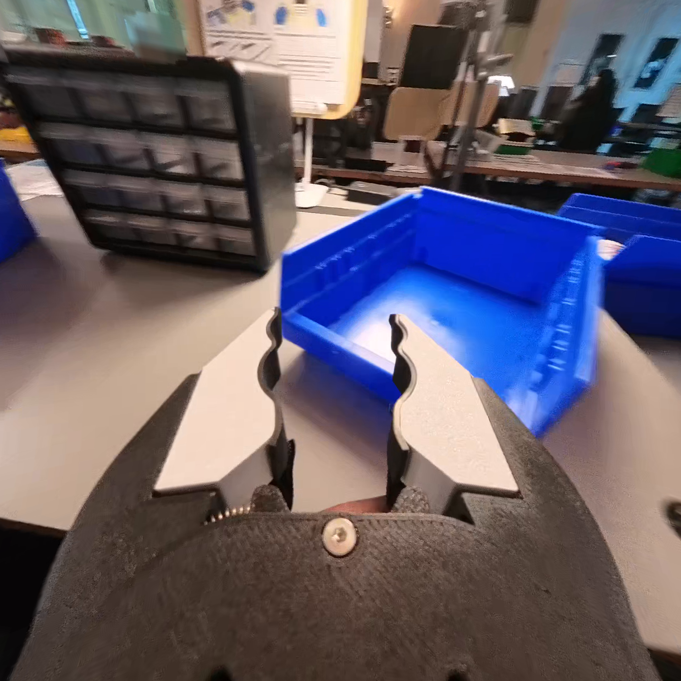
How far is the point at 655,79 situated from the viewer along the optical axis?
174.07 inches

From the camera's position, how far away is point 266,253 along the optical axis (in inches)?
14.73

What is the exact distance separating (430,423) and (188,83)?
1.188 ft

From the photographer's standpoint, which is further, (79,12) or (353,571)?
(79,12)

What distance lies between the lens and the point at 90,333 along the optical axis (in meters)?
0.30

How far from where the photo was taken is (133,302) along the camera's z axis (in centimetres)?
33.8

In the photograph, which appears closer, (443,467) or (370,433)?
(443,467)

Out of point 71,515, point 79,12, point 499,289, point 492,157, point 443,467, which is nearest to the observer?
point 443,467

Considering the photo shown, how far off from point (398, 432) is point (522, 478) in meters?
0.03

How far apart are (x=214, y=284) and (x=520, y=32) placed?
6.97 metres

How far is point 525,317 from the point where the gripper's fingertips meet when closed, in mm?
302

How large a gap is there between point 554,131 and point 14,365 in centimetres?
432.3

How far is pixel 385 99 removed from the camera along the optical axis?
7.140ft

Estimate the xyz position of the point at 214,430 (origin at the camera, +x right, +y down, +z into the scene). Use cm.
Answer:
(-3.3, 2.3, 7.3)

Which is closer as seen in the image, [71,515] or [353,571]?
[353,571]

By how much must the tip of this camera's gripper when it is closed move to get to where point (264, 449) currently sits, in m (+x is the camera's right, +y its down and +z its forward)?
(-0.017, 0.041, -0.084)

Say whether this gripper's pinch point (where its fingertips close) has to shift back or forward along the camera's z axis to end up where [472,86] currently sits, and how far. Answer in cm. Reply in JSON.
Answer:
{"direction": "forward", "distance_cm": 139.8}

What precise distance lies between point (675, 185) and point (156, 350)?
240.6 centimetres

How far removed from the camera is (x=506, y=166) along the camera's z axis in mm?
1593

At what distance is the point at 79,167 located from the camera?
0.34 meters

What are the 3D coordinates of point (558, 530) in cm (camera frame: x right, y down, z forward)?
(4.3, 3.7, 5.6)

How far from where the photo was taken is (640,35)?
432.0 cm

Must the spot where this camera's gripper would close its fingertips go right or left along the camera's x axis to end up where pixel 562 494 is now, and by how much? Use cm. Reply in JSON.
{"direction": "right", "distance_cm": 4.9}

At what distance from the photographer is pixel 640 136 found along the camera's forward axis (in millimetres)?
3924

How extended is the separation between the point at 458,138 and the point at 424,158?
0.23 m

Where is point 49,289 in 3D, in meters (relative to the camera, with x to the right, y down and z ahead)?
(-0.354, -0.061, 0.347)

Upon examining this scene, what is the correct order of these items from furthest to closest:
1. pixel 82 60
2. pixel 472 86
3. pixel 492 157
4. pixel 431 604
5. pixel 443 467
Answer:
pixel 492 157 > pixel 472 86 > pixel 82 60 > pixel 443 467 > pixel 431 604
